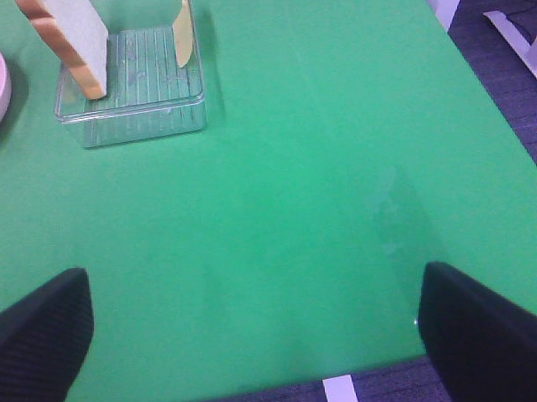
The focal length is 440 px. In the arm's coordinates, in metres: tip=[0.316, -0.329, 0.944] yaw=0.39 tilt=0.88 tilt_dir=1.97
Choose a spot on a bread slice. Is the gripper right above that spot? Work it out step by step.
Bread slice: at (59, 10)
Going straight down, the gripper lands at: (251, 378)
Offset right in the picture ~ -0.166 m
Offset up in the picture ~ 0.291 m
Picture right, in the arm's axes = (cos(yaw), sin(yaw)) = (cos(0.39), sin(0.39)) = (0.925, 0.380)
Picture up, in the arm's axes = (-sin(yaw), cos(yaw)) = (-0.380, 0.925)
Move = offset right * picture right + offset up * picture up = -0.166 * (0.925, 0.380) + 0.291 * (-0.380, 0.925) = (-0.264, 0.206) m
Target = tip + move = (0.316, -0.329) + (-0.264, 0.206) = (0.052, -0.123) m
Distance to move = sqrt((-0.264)**2 + 0.206**2) = 0.335 m
Lined up (within 0.02 m)? 0.335 >= 0.02, so no
